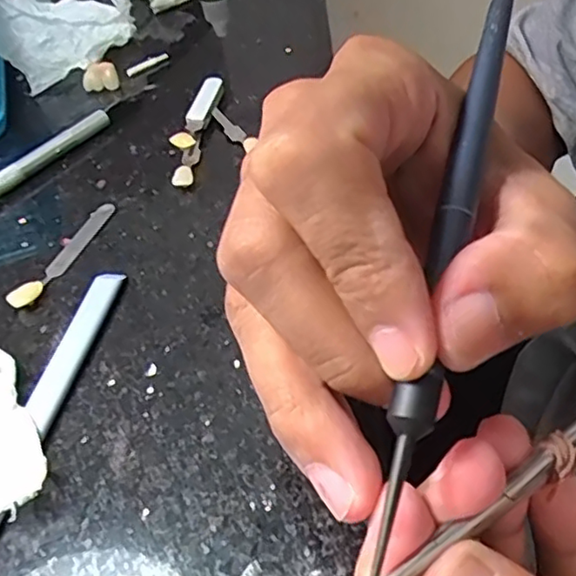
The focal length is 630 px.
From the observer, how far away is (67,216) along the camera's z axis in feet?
0.813

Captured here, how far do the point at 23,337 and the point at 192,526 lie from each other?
91mm

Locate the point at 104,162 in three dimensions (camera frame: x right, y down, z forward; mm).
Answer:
(-78, -53, 268)

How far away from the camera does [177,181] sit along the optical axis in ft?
0.804

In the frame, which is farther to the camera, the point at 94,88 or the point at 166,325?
the point at 94,88

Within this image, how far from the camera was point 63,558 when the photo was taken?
15.5 centimetres

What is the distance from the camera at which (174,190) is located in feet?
0.811

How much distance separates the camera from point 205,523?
0.515ft

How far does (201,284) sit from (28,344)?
58mm

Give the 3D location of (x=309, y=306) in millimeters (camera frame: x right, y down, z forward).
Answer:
(4, 3, 118)

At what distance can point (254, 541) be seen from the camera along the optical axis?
15.2 centimetres

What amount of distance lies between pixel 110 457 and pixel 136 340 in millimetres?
39

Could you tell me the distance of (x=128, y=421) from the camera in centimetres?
18.0

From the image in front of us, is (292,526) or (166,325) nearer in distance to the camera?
(292,526)

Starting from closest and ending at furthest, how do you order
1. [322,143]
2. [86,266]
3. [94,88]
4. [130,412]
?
[322,143], [130,412], [86,266], [94,88]

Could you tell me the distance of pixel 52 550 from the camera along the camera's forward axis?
15.6cm

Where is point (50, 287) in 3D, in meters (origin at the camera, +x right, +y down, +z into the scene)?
(-0.081, 0.000, 0.219)

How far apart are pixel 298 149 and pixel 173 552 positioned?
4.04 inches

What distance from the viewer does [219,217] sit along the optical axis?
236 millimetres

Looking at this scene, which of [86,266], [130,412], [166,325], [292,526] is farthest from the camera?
[86,266]

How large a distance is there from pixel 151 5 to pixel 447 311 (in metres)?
0.322

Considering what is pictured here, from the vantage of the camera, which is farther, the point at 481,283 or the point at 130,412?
the point at 130,412

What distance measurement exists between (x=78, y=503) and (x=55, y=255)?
0.325 feet
